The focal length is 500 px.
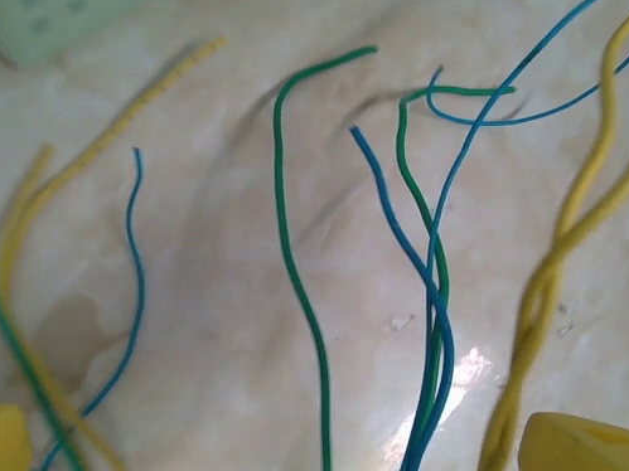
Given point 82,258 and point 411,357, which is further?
point 411,357

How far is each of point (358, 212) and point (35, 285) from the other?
12.8 centimetres

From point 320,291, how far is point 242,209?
0.148ft

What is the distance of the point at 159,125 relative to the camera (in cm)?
19.4

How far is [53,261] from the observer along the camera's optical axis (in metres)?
0.17

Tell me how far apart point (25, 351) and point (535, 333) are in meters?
0.20

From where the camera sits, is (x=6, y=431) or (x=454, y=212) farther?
(x=454, y=212)

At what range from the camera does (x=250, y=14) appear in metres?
0.21

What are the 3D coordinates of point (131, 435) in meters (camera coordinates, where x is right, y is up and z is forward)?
(-0.065, -0.071, 0.168)

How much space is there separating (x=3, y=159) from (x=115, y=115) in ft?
0.14

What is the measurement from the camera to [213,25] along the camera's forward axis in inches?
8.23

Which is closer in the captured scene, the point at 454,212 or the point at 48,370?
the point at 48,370

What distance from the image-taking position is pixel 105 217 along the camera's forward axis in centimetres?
18.1

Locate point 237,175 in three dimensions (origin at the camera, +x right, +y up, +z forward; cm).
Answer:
(-3.1, 2.4, 19.9)

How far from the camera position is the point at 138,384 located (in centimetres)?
17.2

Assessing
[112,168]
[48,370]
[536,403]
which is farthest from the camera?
[536,403]

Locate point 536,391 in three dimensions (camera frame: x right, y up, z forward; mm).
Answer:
(94, -67, 217)

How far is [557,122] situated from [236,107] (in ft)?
0.51

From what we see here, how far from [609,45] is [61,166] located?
271mm

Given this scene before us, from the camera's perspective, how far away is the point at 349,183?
8.35 inches

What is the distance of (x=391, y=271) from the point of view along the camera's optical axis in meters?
0.21

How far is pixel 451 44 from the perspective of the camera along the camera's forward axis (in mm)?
242

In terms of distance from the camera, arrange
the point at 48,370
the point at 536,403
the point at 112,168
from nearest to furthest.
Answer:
the point at 48,370
the point at 112,168
the point at 536,403
